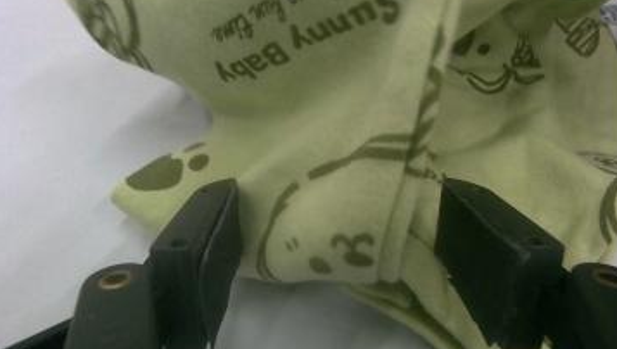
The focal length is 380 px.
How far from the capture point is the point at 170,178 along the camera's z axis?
111mm

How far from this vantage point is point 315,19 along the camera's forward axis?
3.32 inches

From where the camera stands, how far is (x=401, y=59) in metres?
0.08

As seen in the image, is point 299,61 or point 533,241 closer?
point 533,241

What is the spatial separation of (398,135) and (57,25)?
0.581 feet

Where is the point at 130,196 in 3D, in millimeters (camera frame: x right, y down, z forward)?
(-52, 6, 108)

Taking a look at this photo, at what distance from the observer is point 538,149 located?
0.16 meters

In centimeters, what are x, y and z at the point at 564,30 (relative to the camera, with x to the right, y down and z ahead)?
(13.1, -7.4, 19.4)

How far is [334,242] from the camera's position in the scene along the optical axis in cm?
7.9

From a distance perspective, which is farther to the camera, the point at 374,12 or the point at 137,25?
the point at 137,25

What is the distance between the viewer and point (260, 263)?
0.309ft

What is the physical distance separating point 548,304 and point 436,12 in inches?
2.23

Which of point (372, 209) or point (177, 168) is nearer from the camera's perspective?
point (372, 209)

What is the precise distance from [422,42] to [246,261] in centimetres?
6.6

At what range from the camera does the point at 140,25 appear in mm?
100

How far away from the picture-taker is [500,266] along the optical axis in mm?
69

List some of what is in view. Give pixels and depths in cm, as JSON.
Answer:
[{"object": "garment", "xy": [386, 132], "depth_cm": 7.7}]
